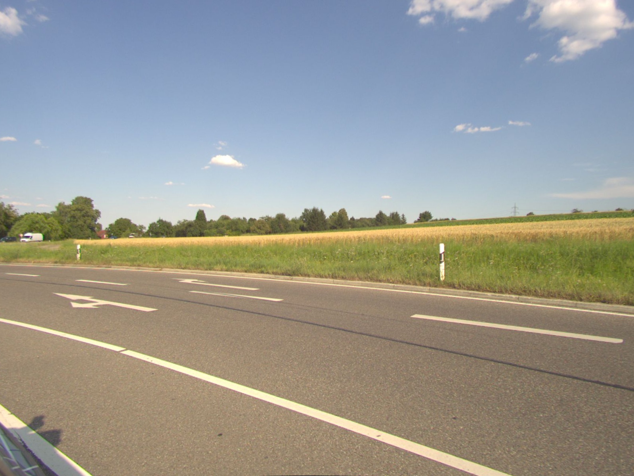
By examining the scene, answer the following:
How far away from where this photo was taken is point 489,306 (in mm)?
7658

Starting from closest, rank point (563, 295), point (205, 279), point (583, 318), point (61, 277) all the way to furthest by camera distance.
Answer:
1. point (583, 318)
2. point (563, 295)
3. point (205, 279)
4. point (61, 277)

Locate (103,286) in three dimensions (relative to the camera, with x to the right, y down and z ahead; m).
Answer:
(-6.72, 1.48, 12.34)

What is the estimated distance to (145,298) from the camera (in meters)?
9.70

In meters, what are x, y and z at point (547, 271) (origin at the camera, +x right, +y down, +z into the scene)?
(5.79, 0.80, 10.02)

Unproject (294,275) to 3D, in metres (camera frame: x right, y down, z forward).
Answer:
(-0.73, 1.14, 12.62)

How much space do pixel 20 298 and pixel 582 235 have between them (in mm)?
18919

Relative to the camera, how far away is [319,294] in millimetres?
9689

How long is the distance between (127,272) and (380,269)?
1211 cm

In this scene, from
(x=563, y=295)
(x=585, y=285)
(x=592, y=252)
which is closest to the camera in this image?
(x=563, y=295)

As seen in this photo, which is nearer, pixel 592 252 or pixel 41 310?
pixel 41 310

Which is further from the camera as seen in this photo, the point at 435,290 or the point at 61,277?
the point at 61,277

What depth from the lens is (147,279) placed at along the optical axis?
565 inches

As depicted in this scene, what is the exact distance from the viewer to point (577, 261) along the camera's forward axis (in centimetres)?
1085

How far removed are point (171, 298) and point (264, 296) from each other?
231 cm

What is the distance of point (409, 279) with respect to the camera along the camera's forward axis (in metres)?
10.3

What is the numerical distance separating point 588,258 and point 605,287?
2.74m

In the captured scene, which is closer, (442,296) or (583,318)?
(583,318)

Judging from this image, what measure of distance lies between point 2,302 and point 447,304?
10.2 metres

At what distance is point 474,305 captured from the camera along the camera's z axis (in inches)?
302

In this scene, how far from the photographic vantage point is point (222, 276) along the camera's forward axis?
566 inches

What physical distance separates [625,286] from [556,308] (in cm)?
200

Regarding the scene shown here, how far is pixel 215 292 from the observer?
407 inches
